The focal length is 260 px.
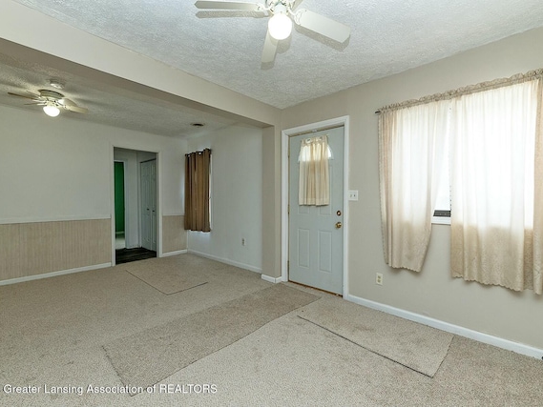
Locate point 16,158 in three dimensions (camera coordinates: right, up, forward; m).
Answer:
(-3.67, 0.65, 3.79)

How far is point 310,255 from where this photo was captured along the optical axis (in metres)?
3.47

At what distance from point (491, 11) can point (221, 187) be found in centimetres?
414

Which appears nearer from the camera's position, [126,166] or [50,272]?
[50,272]

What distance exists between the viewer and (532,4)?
164 centimetres

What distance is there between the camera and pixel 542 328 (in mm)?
1893

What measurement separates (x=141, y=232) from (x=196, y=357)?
5.27 metres

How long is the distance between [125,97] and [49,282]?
287 centimetres

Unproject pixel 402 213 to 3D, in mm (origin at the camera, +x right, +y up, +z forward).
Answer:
(1324, -105, 2538)

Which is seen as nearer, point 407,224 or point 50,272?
point 407,224

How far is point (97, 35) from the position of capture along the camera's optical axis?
2.06 metres

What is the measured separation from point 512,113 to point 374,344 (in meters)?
2.15

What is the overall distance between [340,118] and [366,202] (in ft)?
3.48

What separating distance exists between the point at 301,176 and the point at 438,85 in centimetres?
181

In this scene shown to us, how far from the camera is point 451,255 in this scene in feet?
7.43

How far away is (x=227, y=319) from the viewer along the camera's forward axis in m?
2.59

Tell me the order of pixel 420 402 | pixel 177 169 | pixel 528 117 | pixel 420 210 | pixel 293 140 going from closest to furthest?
pixel 420 402, pixel 528 117, pixel 420 210, pixel 293 140, pixel 177 169

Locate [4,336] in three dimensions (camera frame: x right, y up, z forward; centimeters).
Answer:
(-232, -116, 229)

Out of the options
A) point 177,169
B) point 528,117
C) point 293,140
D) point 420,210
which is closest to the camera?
point 528,117

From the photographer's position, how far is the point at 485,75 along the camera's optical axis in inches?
82.3

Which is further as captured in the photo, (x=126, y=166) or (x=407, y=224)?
(x=126, y=166)

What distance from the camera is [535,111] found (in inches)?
72.4

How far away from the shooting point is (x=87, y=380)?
1.74m
